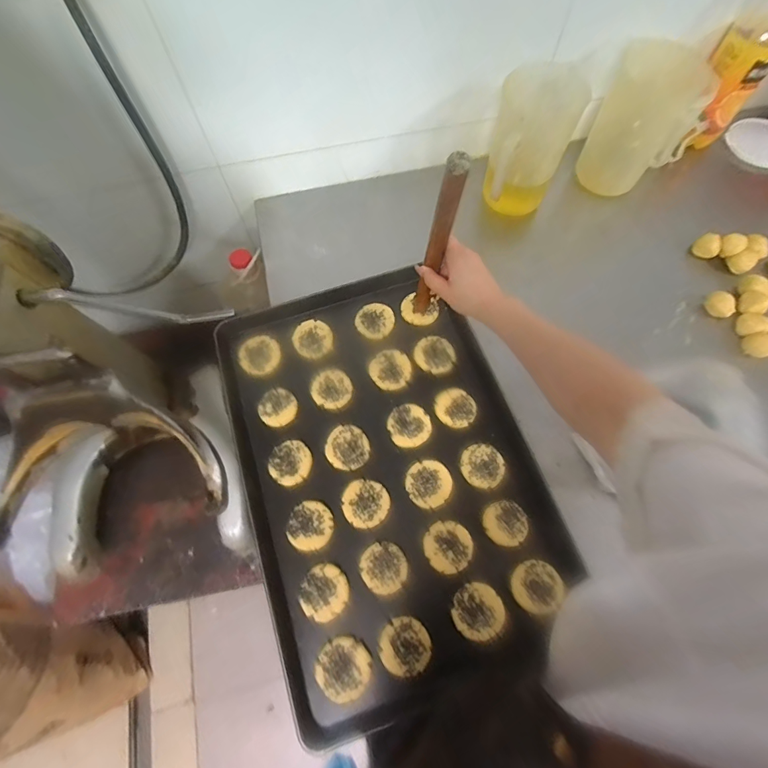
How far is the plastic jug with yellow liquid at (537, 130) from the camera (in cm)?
68.1
